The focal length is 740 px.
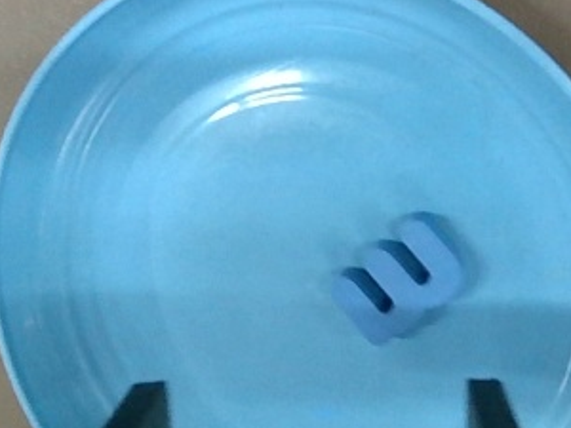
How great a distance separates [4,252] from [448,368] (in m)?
0.14

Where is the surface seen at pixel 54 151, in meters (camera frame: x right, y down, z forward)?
(-0.068, -0.019, 0.226)

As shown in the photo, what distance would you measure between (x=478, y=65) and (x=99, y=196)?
12.3 centimetres

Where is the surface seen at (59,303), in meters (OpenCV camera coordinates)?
(-0.070, 0.027, 0.244)

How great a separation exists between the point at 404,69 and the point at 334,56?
0.02m

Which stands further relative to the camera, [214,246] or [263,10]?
[214,246]

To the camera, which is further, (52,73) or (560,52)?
(52,73)

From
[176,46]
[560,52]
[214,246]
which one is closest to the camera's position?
[560,52]

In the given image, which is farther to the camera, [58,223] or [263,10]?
[58,223]

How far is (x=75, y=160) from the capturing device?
9.04 inches

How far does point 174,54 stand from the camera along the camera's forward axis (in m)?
0.21

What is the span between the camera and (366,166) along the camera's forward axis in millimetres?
209

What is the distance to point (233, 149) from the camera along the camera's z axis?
0.22 m

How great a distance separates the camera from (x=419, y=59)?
0.19 m

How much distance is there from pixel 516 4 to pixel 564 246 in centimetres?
6.6

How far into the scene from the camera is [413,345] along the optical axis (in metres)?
0.22

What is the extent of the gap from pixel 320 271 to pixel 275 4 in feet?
0.26

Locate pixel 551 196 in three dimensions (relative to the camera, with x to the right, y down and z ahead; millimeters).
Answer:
(70, -4, 190)

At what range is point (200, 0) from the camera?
7.75 inches

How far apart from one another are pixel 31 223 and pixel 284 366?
0.291 ft

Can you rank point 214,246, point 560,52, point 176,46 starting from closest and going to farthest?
point 560,52 < point 176,46 < point 214,246

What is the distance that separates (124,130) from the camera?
0.740ft

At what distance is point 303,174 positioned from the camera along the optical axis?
0.22 m
